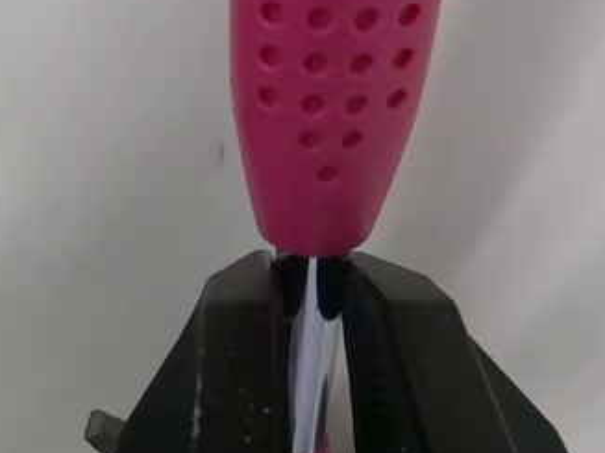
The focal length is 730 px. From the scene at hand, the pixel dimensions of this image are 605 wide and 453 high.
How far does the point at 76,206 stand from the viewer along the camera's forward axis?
0.14 metres

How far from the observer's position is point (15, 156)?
0.467ft

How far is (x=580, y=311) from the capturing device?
129 millimetres

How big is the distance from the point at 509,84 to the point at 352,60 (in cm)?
5.9

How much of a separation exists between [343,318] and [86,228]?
0.239 ft

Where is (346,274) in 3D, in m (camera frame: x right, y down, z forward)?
(0.005, 0.006, 0.087)

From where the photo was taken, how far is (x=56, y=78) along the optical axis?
13.8 centimetres

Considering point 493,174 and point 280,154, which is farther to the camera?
point 493,174

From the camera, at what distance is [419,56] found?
0.243ft

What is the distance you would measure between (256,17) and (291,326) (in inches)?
1.59

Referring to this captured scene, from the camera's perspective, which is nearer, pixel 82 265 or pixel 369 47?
pixel 369 47

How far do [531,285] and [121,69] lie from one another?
8.5 cm

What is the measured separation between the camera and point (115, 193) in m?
0.14

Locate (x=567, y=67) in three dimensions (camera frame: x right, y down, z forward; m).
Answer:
(0.044, -0.026, 0.122)

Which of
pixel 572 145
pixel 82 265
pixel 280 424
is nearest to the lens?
pixel 280 424

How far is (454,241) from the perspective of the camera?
0.13 meters

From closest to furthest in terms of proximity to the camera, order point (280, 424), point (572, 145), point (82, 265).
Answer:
point (280, 424), point (572, 145), point (82, 265)

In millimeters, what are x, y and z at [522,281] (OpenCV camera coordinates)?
(38, 10, 129)

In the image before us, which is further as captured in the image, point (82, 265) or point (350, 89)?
point (82, 265)

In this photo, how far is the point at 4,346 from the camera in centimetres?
15.2

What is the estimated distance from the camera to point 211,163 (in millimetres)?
136
